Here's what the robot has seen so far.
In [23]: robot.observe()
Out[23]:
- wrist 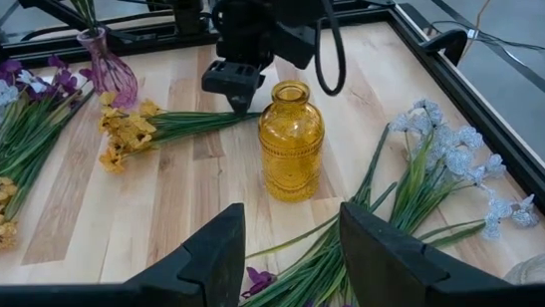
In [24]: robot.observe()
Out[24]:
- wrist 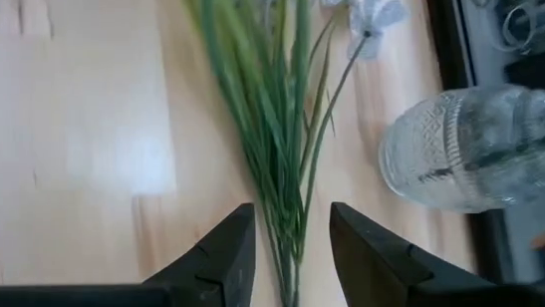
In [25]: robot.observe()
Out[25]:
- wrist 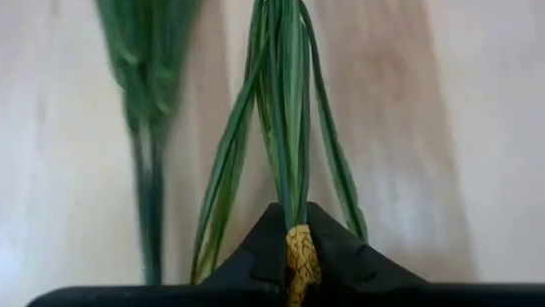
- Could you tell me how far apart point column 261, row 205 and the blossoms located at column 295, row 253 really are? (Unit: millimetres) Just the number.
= 48
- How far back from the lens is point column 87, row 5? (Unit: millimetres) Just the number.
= 160
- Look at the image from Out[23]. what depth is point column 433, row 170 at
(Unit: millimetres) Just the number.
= 357
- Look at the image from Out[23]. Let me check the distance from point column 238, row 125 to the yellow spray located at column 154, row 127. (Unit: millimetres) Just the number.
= 115
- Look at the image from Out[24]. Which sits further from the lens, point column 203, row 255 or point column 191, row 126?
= point column 191, row 126
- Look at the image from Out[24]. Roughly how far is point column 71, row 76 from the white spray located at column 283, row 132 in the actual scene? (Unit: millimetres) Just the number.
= 102
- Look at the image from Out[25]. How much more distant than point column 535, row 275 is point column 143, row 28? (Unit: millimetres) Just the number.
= 24
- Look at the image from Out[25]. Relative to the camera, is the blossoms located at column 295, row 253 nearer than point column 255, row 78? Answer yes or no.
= yes
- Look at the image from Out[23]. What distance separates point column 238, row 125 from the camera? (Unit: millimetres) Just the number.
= 465
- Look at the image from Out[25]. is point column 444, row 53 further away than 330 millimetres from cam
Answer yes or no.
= no
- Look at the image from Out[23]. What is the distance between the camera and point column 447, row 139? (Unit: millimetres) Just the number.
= 367
